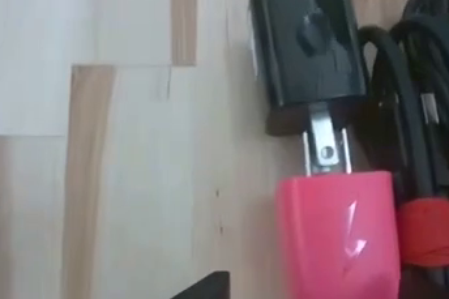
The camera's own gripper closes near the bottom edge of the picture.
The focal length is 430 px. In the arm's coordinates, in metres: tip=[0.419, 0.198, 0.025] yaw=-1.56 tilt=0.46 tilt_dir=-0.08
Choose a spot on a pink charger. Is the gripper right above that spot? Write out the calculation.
Pink charger: at (338, 242)
Spot straight below the gripper: (312, 284)
Error right in the picture: about 0.007 m
Error up in the picture: about 0.011 m
Picture right, in the arm's axes = (cos(yaw), sin(yaw)) = (cos(-1.56), sin(-1.56)) = (0.011, -1.000)
Picture up, in the arm's axes = (-sin(yaw), cos(yaw)) = (1.000, 0.011)
Move = error right * picture right + error up * picture up = 0.007 * (0.011, -1.000) + 0.011 * (1.000, 0.011) = (0.011, -0.007) m
New position = tip + move = (0.419, 0.198) + (0.011, -0.007) = (0.430, 0.191) m
Distance to move = sqrt(0.011^2 + (-0.007)^2) = 0.013 m
Lined up (within 0.02 m)? 0.013 < 0.02, so yes
